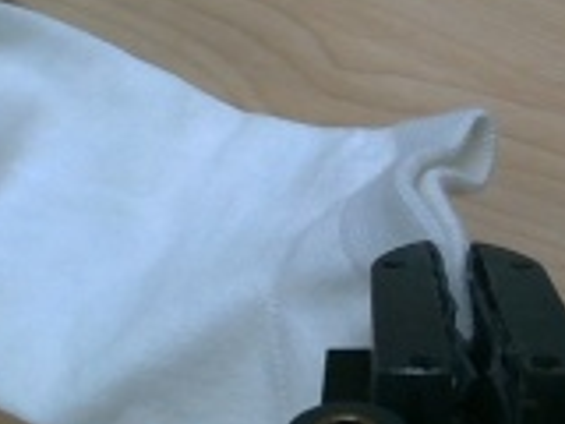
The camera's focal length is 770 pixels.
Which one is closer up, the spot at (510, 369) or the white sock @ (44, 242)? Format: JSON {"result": "spot at (510, 369)"}
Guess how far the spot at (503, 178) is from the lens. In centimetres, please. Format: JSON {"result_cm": 18.8}
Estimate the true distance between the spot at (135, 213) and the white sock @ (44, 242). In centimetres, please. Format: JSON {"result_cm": 2.1}
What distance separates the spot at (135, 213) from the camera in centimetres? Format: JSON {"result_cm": 16.9}
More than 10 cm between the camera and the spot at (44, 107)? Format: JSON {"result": true}
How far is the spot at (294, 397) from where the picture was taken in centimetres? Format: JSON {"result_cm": 12.4}
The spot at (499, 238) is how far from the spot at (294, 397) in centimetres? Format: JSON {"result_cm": 7.5}
